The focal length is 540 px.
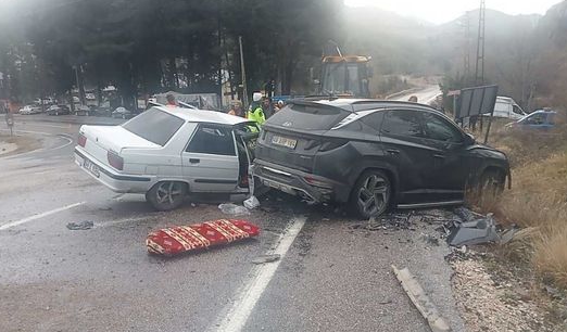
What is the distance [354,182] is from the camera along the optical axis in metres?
7.40

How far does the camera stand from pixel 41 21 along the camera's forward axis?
169ft

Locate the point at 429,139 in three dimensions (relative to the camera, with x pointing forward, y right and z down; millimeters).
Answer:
(8182, 2179, -396)

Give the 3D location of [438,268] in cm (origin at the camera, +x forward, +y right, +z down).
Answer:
(565, 160, 107)

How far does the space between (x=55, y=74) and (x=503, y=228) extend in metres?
65.4

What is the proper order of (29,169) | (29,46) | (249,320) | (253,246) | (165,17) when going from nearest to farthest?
(249,320) → (253,246) → (29,169) → (165,17) → (29,46)

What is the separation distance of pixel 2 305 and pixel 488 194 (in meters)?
6.72

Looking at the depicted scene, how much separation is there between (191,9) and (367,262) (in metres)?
41.0

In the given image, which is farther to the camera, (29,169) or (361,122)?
(29,169)

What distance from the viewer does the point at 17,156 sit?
21757 mm

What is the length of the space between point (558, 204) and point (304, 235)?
3793 millimetres

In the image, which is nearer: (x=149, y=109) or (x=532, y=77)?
(x=149, y=109)

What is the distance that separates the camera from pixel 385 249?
6.34m

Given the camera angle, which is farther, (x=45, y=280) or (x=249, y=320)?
(x=45, y=280)

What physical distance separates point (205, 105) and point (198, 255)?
27.7 meters

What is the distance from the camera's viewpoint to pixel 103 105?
60.9 m

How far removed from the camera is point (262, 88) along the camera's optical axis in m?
43.3

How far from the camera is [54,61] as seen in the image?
189 ft

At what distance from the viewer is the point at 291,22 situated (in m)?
39.4

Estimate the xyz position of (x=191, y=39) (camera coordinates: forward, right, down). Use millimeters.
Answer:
(45375, -7663, -10545)

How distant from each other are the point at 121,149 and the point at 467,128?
18152mm

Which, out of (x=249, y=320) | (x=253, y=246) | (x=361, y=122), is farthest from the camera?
(x=361, y=122)

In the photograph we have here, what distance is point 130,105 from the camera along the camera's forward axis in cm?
5513
